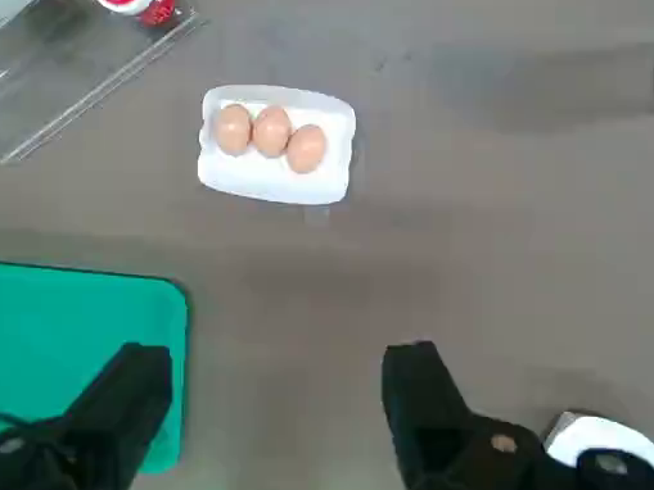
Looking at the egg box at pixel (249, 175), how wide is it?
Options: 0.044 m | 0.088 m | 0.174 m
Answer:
0.174 m
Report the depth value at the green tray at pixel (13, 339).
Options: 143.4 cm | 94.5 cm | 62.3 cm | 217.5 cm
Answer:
62.3 cm
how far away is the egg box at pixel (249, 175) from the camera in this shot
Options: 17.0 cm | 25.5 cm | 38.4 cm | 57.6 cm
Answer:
57.6 cm
